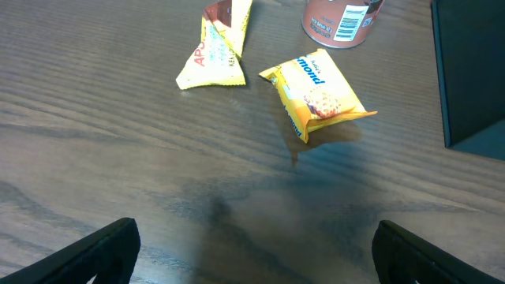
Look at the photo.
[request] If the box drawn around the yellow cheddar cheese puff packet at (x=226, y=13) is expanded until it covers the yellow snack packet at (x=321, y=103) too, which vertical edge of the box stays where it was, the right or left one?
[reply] left
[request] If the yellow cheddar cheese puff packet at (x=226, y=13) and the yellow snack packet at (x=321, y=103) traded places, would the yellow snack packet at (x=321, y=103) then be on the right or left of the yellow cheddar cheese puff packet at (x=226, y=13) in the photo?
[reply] left
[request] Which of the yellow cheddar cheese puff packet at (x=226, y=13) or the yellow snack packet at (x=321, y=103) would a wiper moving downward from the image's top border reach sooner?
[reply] the yellow cheddar cheese puff packet
